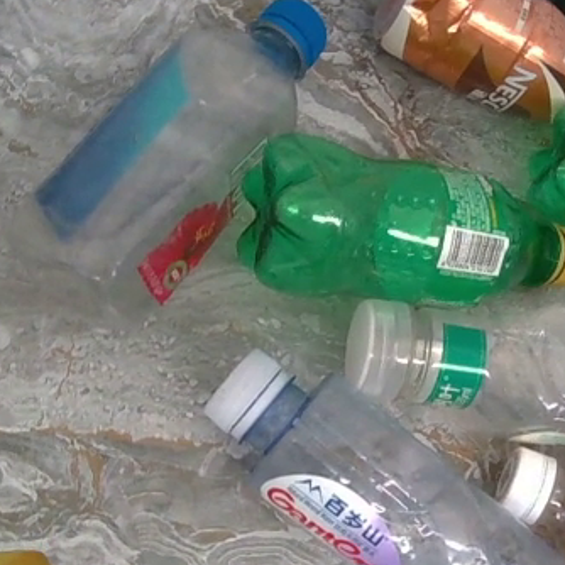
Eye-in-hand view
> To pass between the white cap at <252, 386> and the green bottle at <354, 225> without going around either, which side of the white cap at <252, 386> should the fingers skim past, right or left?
right
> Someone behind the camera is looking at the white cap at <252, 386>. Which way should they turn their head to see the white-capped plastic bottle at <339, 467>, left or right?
right
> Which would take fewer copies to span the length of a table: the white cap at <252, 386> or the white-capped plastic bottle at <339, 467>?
the white-capped plastic bottle
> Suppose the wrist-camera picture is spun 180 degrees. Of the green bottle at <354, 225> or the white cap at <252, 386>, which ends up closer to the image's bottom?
the green bottle
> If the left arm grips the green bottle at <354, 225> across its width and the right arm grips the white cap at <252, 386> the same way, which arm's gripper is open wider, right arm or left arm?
left arm
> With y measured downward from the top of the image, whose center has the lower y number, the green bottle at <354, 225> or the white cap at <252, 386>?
the green bottle
